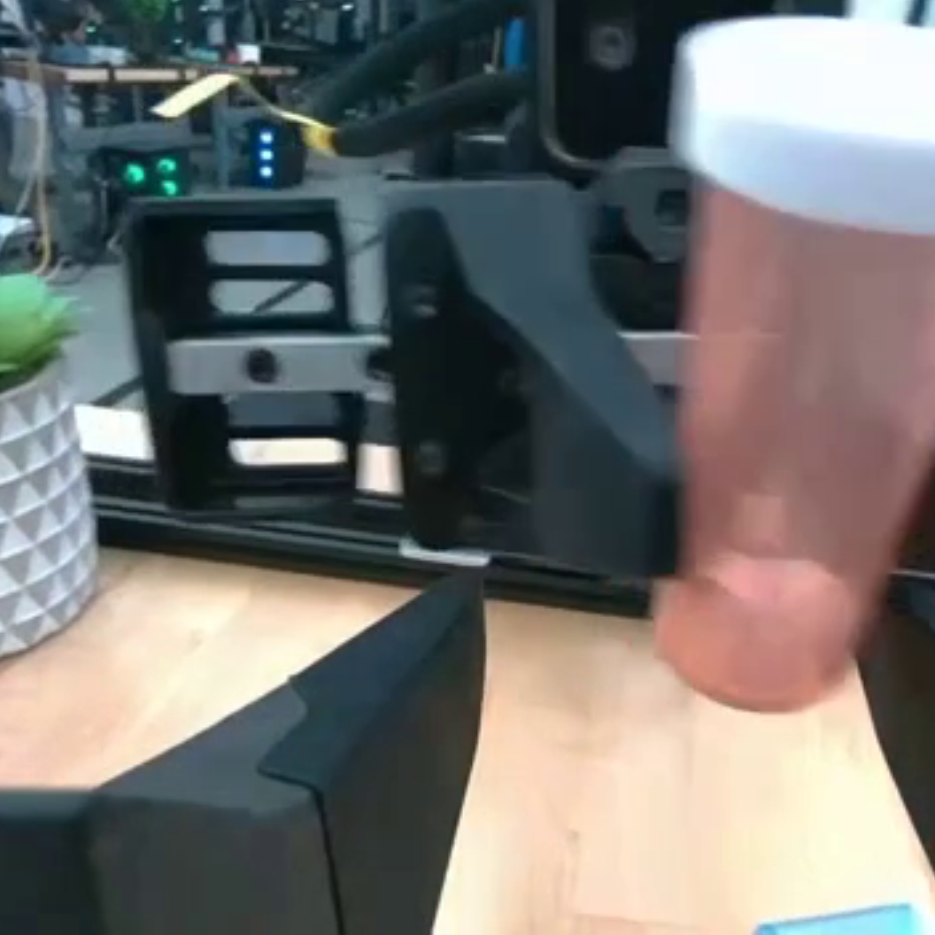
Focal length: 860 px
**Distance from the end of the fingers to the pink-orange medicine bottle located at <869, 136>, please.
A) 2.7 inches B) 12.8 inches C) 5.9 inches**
A) 2.7 inches

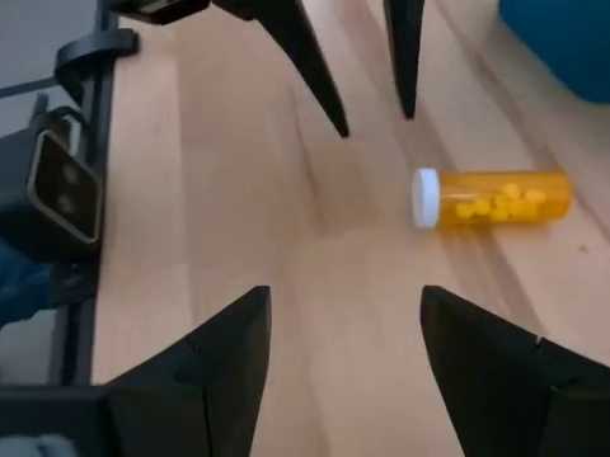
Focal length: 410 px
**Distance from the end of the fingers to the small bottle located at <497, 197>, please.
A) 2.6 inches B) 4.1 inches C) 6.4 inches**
B) 4.1 inches

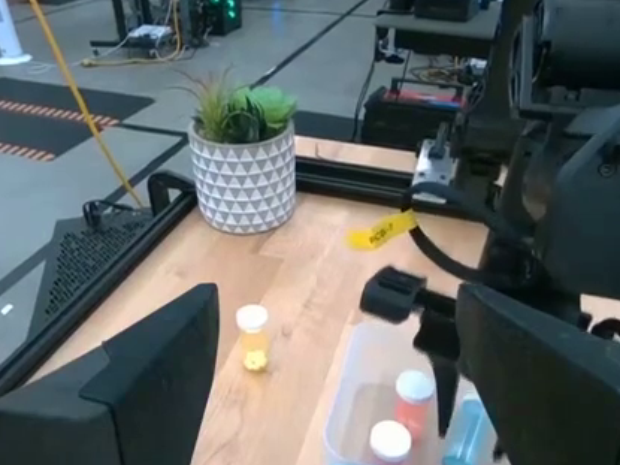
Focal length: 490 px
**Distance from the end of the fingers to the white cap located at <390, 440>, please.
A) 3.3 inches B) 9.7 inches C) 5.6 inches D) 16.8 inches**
B) 9.7 inches

